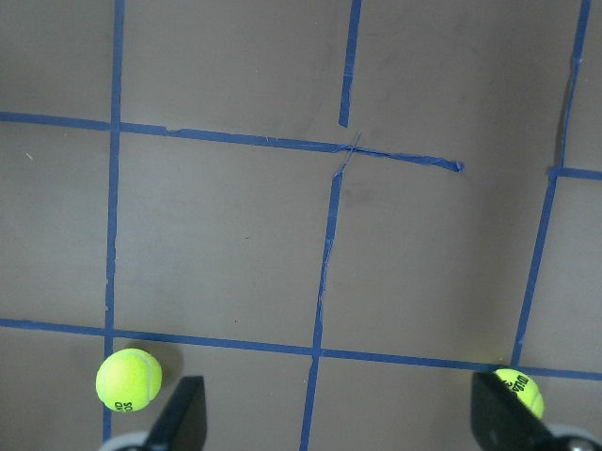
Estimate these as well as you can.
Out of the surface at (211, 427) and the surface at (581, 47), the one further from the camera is the surface at (211, 427).
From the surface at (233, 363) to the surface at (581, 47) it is 51.6 centimeters.
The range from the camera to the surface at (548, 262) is 49.6 centimeters.
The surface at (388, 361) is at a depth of 51.7 centimeters.
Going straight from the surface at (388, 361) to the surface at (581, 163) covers 30.9 centimeters.
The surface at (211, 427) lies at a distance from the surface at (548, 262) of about 44.3 centimeters.
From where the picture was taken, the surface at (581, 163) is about 47.6 centimeters away.
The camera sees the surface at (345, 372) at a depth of 51.9 centimeters.
